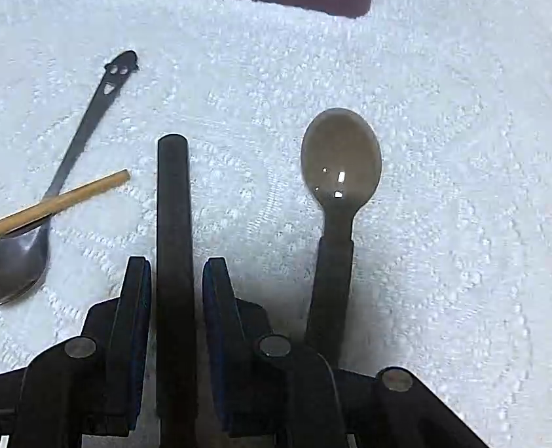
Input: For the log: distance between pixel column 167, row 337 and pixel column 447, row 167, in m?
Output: That's roughly 0.127 m.
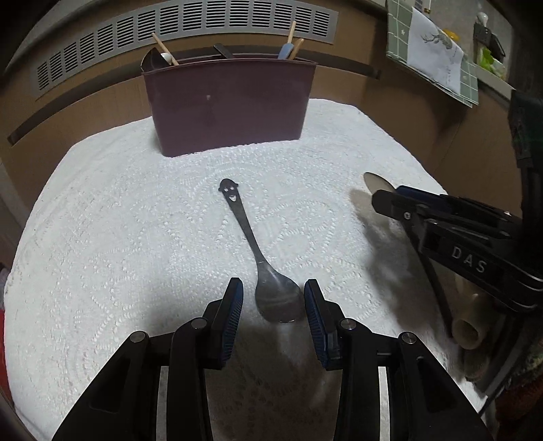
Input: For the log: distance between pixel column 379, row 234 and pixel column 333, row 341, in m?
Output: That's roughly 0.124 m.
